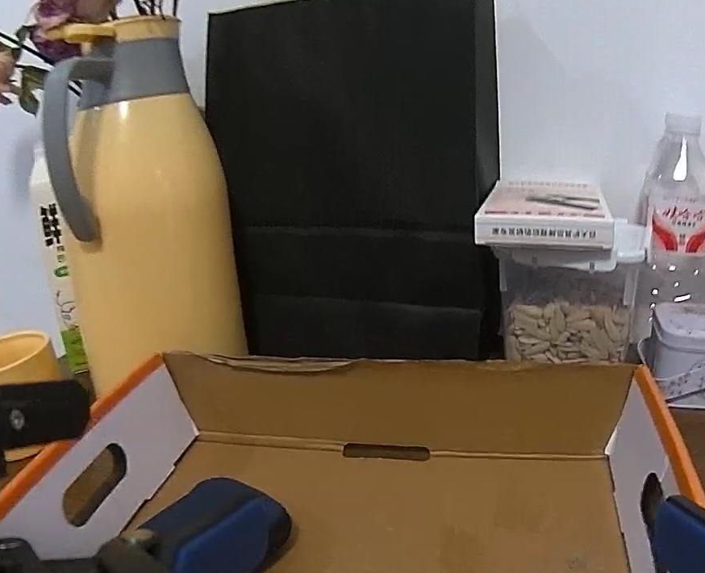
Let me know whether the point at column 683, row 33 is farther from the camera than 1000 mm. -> nope
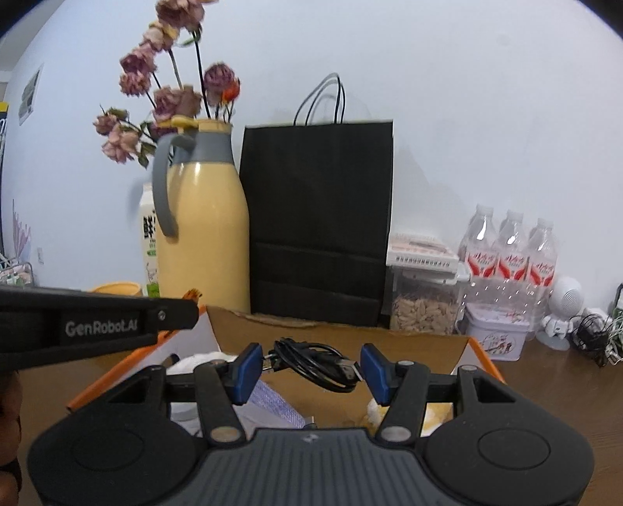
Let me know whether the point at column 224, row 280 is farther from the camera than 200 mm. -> yep
